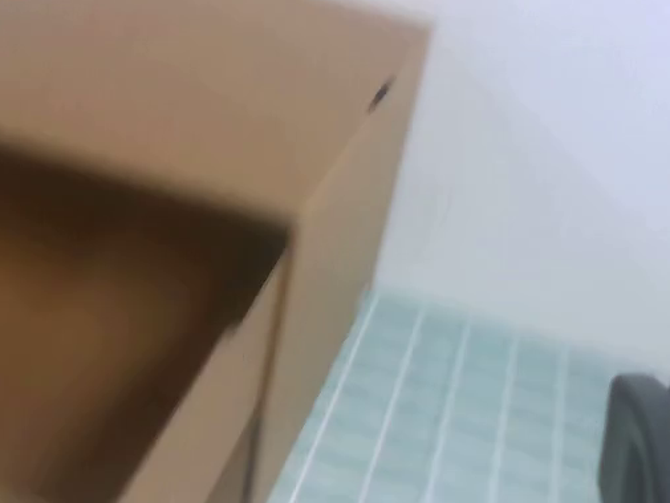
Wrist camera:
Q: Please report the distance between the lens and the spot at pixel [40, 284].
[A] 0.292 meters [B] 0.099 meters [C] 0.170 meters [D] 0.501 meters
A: [D] 0.501 meters
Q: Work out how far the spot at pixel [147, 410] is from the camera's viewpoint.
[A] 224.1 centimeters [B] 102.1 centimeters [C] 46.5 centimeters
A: [C] 46.5 centimeters
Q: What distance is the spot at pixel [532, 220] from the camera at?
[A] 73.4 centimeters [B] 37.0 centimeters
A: [A] 73.4 centimeters
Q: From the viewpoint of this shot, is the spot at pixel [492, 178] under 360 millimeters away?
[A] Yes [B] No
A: [B] No
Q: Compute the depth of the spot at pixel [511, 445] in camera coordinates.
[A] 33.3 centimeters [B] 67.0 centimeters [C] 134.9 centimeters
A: [B] 67.0 centimeters
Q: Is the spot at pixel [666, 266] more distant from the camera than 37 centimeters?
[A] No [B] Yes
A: [B] Yes
